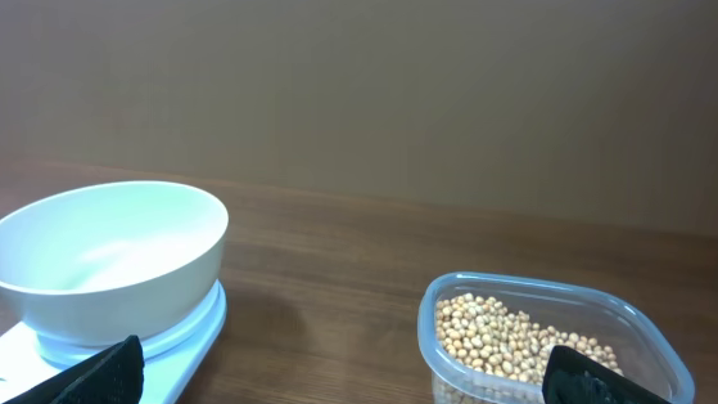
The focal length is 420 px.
<question>1000 millimetres: is the spot at x=499, y=236 farther than that from the camera? Return JSON.</question>
<answer>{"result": false}</answer>
<question>Check whether the distance from the camera to the spot at x=117, y=160 exceeds 380 millimetres. Return JSON.</question>
<answer>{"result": true}</answer>
<question>Is the spot at x=463, y=372 more distant from the camera than 170 millimetres? Return JSON.</question>
<answer>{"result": true}</answer>
<question>The spot at x=170, y=341 vs the spot at x=43, y=171: is the first one nearer the camera? Return JSON.</question>
<answer>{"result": true}</answer>
<question>Under 600 millimetres from the camera, the spot at x=499, y=358? Return JSON.</question>
<answer>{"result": true}</answer>
<question>Camera-to-spot at x=242, y=396 range, in millimetres? Return JSON.</question>
<answer>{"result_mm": 297}</answer>
<question>Find the distance between the spot at x=463, y=372 and the spot at x=43, y=171. Report lengths in millimetres. Return JSON.</question>
<answer>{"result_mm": 716}</answer>
<question>Length of the straight line joining the spot at x=499, y=236 and the spot at x=117, y=160, in millimetres? Return JSON.</question>
<answer>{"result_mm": 610}</answer>
